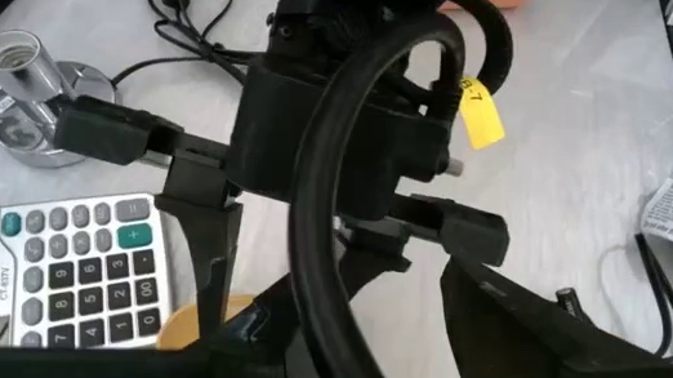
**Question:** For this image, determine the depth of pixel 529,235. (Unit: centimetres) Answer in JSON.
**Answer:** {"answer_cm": 35.6}

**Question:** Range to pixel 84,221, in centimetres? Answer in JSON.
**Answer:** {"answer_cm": 29.7}

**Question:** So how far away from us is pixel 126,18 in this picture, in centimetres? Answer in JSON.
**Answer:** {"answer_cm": 42.5}

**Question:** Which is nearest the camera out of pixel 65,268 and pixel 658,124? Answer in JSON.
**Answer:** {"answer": "pixel 65,268"}

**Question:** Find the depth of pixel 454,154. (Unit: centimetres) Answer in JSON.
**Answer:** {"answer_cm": 38.8}

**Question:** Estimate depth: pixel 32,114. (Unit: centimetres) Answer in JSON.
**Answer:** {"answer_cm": 32.1}

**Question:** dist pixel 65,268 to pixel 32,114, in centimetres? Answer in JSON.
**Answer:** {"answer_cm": 13.0}

